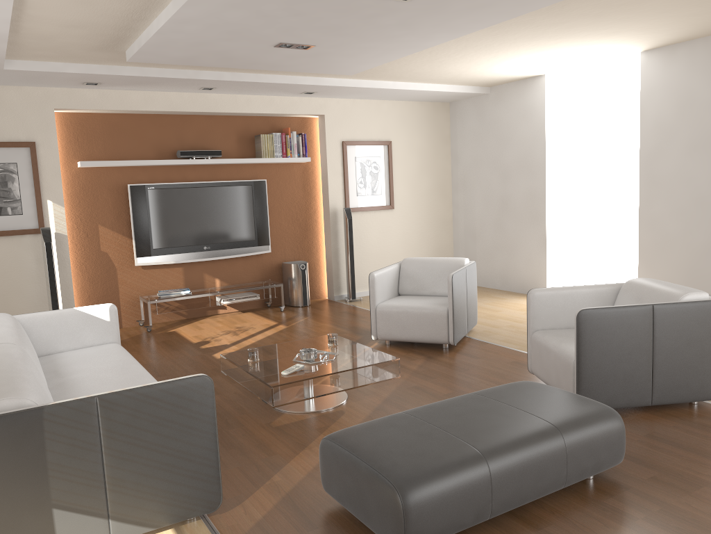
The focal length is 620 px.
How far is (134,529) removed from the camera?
2.49 meters

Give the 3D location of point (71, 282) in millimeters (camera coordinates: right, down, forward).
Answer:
(-2876, 158, 6229)

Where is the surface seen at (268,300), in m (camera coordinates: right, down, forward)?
(-1.08, 0.41, 7.63)

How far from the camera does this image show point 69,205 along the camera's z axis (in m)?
6.39

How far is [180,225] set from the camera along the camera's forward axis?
272 inches

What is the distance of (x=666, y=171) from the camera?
19.4 ft

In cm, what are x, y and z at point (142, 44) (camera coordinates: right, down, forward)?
(-156, -163, 451)

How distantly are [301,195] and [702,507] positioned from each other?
19.3 ft

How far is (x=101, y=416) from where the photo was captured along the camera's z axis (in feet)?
7.82

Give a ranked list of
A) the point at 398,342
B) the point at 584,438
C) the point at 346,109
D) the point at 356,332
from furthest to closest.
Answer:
the point at 346,109 → the point at 356,332 → the point at 398,342 → the point at 584,438

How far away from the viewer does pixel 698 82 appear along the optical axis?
5.58m

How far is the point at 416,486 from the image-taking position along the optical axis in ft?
7.45

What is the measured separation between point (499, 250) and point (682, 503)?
18.0 ft

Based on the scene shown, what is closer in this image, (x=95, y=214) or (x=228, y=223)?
(x=95, y=214)

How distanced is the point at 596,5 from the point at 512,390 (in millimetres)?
2872

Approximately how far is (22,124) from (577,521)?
19.1ft

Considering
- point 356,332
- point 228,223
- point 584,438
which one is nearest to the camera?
point 584,438

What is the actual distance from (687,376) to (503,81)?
4.73 metres

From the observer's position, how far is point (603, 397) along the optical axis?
359 cm

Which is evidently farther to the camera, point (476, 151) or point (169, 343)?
point (476, 151)

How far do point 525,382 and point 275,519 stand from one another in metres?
1.48

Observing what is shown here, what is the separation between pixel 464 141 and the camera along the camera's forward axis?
8.34 meters
